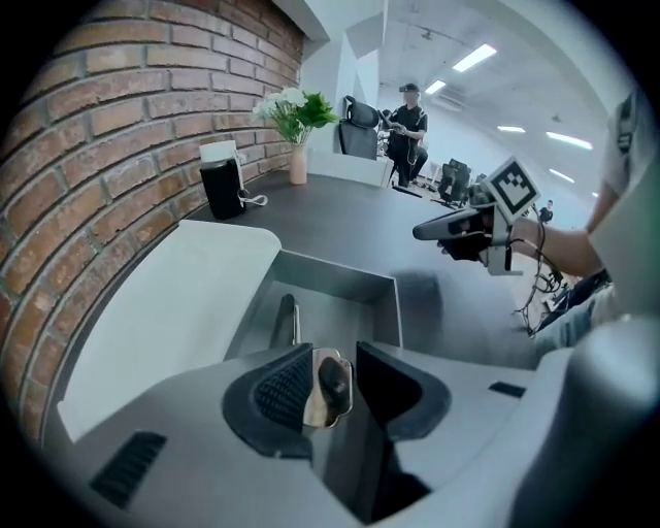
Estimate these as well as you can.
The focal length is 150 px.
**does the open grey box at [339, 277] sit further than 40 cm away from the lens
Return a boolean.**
False

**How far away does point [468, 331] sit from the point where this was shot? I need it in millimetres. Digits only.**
178

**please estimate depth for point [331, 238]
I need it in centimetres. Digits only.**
28.6

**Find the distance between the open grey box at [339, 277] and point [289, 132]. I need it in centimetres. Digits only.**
44.1

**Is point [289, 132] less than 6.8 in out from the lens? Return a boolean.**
False

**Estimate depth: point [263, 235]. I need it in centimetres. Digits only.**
14.9

